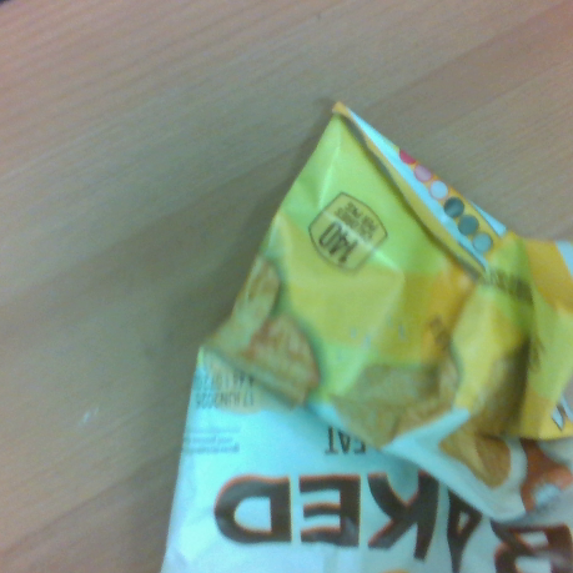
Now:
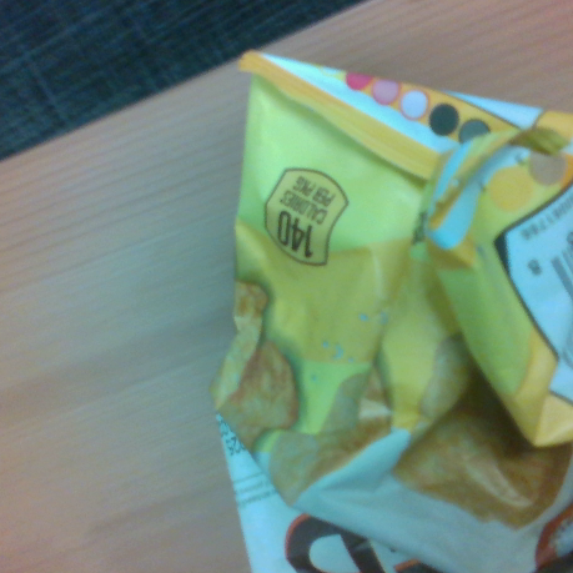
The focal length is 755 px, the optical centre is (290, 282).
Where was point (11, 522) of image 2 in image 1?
out of view
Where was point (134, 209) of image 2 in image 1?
out of view
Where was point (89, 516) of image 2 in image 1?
out of view
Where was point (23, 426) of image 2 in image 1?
out of view
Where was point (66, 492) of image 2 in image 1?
out of view
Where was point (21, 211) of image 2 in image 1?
out of view
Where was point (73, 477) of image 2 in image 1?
out of view
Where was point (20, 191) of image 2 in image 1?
out of view
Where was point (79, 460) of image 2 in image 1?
out of view
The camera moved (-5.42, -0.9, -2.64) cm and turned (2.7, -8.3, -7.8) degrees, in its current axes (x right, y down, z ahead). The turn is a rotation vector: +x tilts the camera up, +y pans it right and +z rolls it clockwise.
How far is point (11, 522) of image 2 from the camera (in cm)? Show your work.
Same point in image 1: out of view, so can't triangulate
Estimated depth ≈ 25.6 cm
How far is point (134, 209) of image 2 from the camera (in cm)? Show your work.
Same point in image 1: out of view, so can't triangulate
Estimated depth ≈ 23.6 cm
